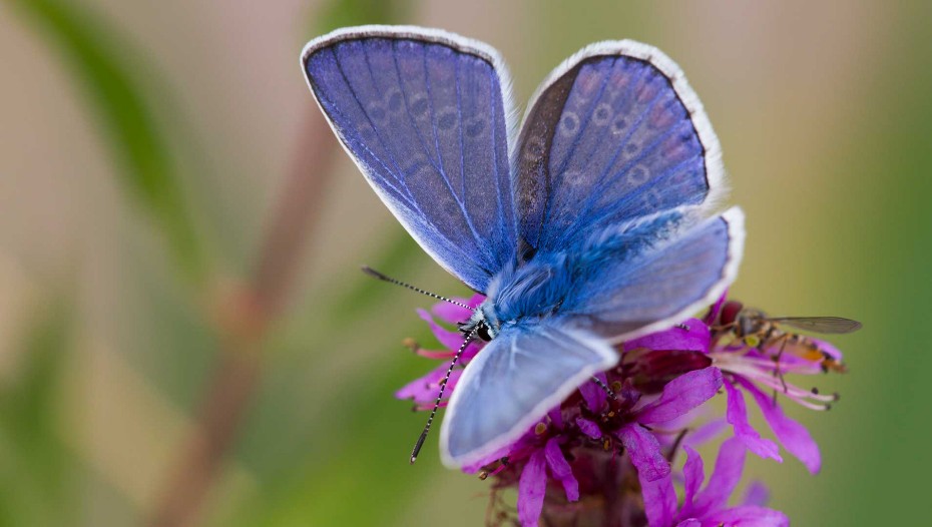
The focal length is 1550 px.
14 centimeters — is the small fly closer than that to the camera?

yes

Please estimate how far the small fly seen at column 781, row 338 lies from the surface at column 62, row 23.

4.6 centimeters

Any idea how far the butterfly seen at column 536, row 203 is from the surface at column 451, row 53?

The distance is about 1.0 centimeters.

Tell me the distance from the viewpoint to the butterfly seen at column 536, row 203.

Estimated at 9.0 centimeters.

